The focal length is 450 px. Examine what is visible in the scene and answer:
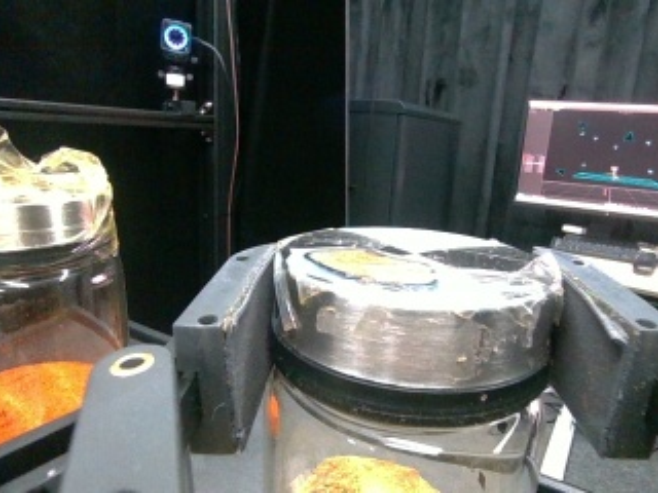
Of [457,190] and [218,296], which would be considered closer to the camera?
[218,296]

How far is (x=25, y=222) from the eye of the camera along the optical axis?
133 mm

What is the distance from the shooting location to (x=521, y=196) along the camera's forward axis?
1.798 metres

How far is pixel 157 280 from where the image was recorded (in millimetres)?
1272

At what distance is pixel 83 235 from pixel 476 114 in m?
2.190

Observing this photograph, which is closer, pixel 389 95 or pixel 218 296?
pixel 218 296

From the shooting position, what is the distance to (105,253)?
0.151 m

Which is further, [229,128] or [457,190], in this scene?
[457,190]

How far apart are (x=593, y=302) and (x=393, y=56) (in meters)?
2.448

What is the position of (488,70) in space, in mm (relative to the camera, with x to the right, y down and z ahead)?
(748, -824, 2032)

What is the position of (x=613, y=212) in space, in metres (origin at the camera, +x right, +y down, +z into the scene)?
(1.093, -0.131, 1.624)

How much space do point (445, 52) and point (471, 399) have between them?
2351mm

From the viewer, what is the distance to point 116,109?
3.444ft

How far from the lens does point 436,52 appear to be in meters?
2.161

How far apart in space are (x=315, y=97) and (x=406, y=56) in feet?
4.145

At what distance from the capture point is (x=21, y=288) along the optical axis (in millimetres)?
136

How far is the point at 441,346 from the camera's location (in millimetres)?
70
